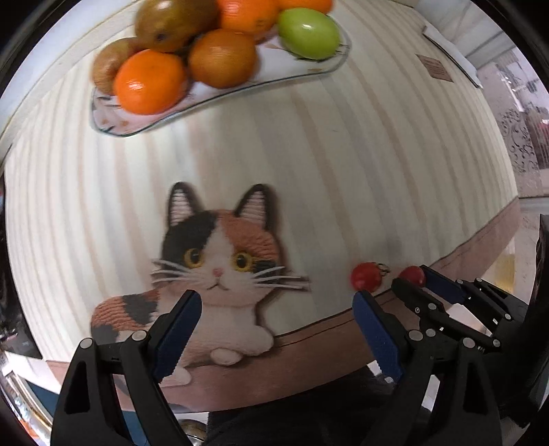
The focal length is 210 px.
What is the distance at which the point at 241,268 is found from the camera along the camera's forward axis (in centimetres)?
16.3

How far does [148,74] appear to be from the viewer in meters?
0.100

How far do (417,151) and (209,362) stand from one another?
0.296 meters

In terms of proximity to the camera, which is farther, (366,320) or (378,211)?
(378,211)

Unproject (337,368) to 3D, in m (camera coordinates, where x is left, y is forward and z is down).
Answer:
(-0.062, 0.173, 0.136)

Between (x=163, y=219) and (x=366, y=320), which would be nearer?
(x=366, y=320)

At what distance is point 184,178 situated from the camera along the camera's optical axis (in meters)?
0.159

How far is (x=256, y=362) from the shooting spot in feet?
0.545

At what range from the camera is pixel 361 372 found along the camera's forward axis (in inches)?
6.98

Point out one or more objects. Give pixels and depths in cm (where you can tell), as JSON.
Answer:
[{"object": "orange round fruits", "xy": [149, 80], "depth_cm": 10.3}, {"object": "green oval fruit", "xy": [307, 33]}, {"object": "flat white patterned plate", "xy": [113, 124], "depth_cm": 13.0}]

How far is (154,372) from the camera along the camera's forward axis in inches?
2.13

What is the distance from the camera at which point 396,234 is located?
17.3 centimetres

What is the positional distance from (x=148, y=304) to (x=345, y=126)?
0.242m

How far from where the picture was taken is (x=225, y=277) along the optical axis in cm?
16.2

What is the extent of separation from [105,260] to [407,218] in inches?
11.62

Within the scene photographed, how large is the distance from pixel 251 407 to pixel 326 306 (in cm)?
14.3

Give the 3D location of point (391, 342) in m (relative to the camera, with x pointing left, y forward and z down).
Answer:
(-0.045, 0.065, 0.043)
